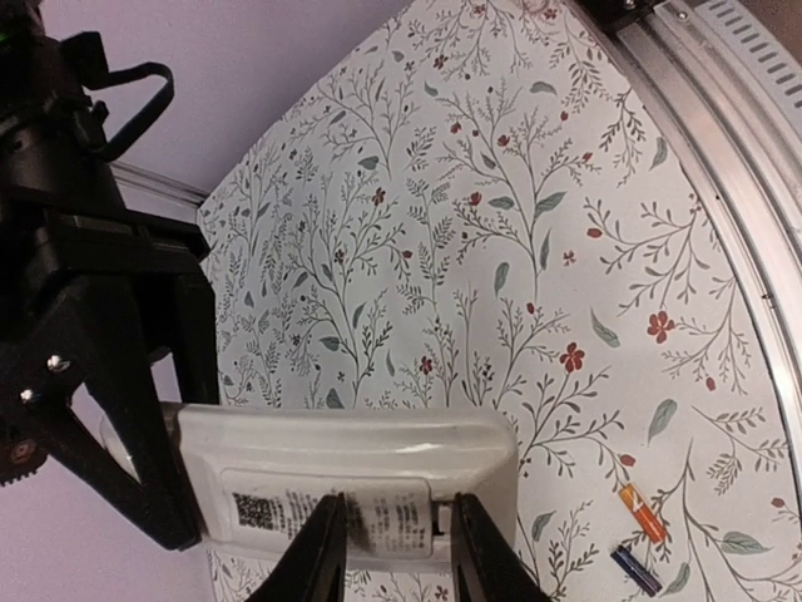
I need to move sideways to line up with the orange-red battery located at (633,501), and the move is 15 cm to the right.
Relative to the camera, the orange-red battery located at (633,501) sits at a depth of 22 cm.
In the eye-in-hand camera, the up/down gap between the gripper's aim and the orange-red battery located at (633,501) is 12 cm down.
